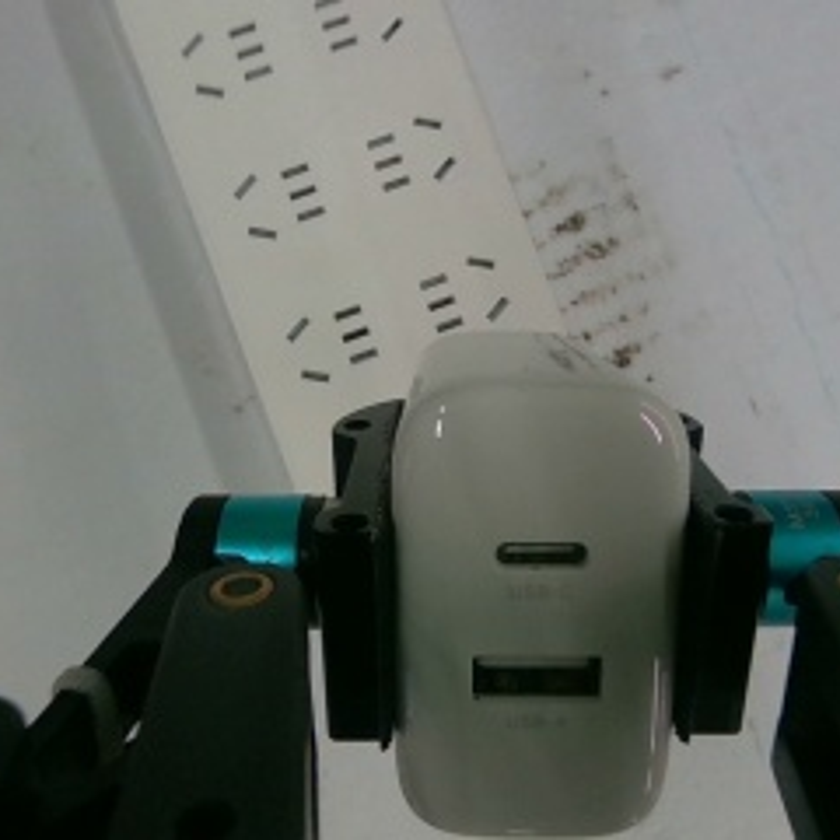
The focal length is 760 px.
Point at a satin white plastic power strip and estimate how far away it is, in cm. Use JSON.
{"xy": [313, 103], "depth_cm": 21.0}
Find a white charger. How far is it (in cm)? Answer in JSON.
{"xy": [540, 449], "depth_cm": 7.8}
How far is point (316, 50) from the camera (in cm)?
21.1
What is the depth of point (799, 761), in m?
0.07
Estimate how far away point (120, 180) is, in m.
0.23
